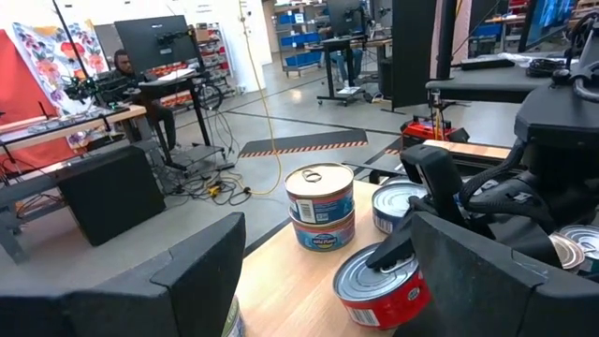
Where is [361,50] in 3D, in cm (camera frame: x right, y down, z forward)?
(94.3, -192.0, 478.2)

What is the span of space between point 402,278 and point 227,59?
6.61 meters

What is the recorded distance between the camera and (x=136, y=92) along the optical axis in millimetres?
2837

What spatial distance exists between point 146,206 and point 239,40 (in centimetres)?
457.5

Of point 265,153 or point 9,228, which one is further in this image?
point 265,153

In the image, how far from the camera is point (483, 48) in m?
4.15

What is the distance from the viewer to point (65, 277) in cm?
192.7

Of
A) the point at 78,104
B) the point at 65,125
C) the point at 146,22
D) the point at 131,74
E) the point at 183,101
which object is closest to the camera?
the point at 65,125

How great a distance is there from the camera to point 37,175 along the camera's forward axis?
90.60 inches

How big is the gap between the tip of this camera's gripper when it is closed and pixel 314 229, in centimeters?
25.8

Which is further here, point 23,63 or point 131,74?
point 23,63

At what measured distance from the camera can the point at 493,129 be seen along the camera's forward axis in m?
2.83

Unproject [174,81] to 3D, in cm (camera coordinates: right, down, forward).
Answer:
(-117.5, -82.3, 277.7)

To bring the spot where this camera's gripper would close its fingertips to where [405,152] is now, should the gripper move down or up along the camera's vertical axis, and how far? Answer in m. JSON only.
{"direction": "up", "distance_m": 0.037}

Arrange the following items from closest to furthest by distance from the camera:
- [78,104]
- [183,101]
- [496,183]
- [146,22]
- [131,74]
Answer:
[496,183] → [146,22] → [131,74] → [78,104] → [183,101]

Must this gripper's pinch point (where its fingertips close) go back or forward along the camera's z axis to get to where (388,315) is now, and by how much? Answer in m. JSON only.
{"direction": "forward", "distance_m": 0.126}

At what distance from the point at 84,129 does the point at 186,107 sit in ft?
9.94

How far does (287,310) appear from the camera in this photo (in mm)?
308

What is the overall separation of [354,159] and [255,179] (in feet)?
3.08

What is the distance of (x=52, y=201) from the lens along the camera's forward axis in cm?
241.7

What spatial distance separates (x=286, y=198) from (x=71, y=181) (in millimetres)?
1503

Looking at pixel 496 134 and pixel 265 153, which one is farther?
pixel 265 153

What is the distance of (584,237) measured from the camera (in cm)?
48.4

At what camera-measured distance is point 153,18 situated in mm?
2699

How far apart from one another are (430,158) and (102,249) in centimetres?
251.5

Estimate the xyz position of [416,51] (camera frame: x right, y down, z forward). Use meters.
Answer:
(1.273, -1.335, 3.369)

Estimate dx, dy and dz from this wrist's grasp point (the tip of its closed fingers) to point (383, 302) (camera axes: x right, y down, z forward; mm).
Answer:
(53, 83, 124)
